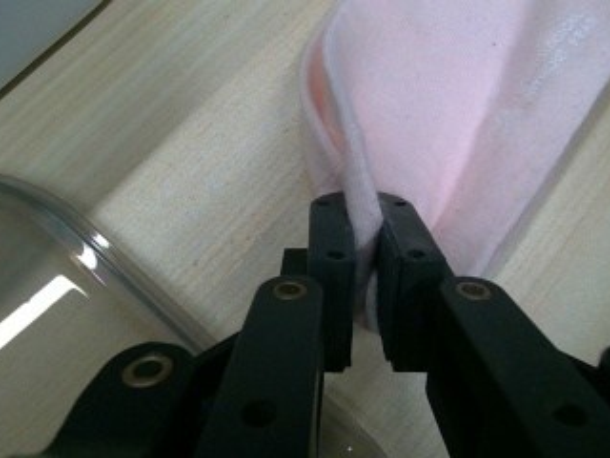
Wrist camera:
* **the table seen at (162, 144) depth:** 0.12 meters
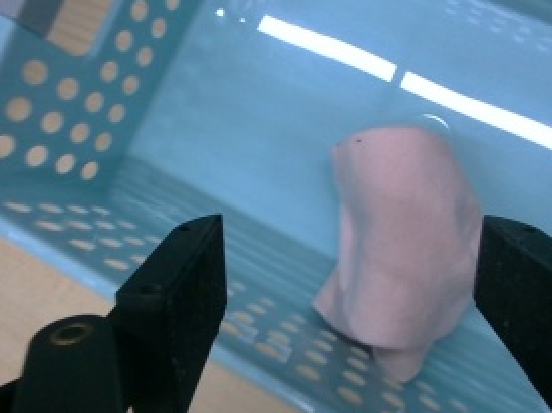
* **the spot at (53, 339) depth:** 0.07 meters
